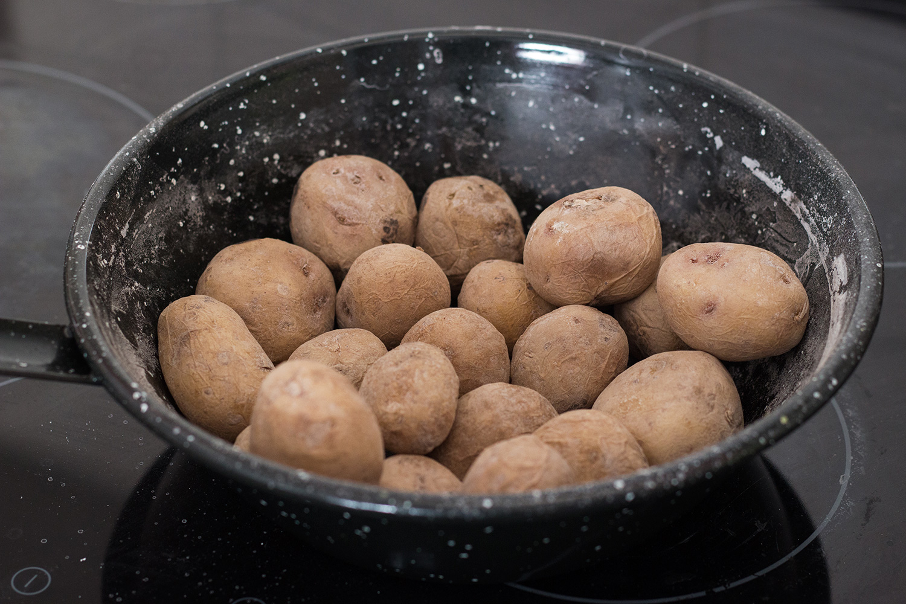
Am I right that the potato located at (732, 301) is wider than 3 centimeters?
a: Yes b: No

a

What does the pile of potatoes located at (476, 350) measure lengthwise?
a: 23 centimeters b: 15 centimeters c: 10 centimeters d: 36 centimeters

a

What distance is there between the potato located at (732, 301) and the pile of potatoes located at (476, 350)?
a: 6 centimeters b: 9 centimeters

b

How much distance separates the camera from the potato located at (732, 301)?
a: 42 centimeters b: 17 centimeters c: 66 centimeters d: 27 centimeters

a

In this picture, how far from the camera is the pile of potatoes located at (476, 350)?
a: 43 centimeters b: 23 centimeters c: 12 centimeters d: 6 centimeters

a

